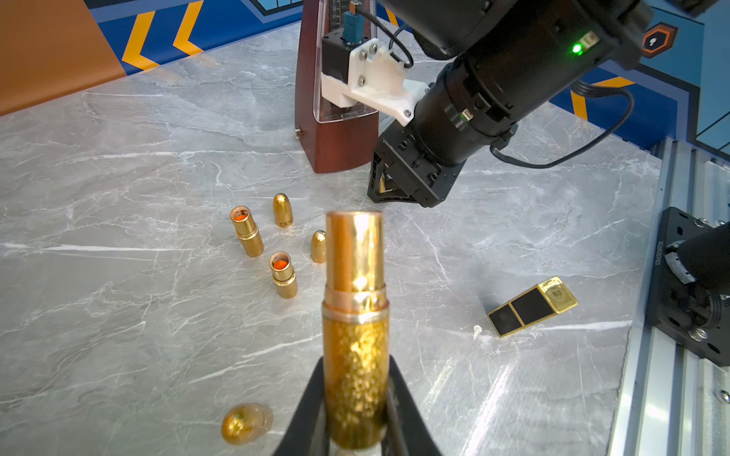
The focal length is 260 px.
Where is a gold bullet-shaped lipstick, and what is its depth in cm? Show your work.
Location: (356, 311)
Opposite edges: (322, 330), (388, 330)
Span in the image = 388 − 322 = 66 px
Physical span ≈ 1.8 cm
Distance = focal length × physical span ÷ span in the image = 260 × 1.8 ÷ 66 = 7.1 cm
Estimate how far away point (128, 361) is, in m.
0.20
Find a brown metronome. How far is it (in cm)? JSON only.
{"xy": [335, 132], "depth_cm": 29.6}
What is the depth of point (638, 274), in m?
0.30
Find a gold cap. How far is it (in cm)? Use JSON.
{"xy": [282, 206], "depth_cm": 26.2}
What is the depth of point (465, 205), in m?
0.33
